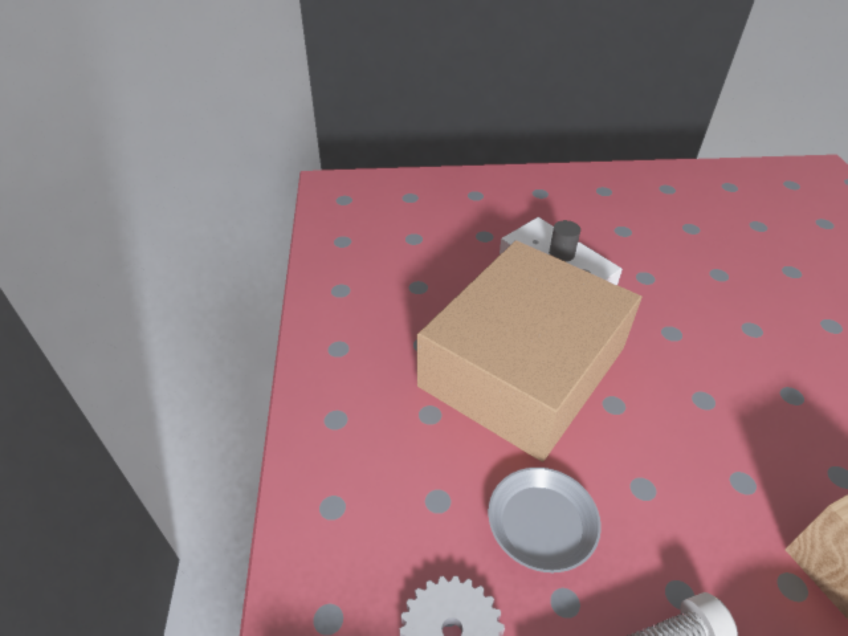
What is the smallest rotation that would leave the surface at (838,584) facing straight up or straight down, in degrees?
90
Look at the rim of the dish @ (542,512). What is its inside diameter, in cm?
6
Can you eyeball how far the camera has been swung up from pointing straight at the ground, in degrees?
44
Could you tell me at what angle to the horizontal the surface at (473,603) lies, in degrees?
0
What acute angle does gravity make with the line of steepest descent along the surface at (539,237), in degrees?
88
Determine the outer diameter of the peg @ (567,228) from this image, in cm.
2
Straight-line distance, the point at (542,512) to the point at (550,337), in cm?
10
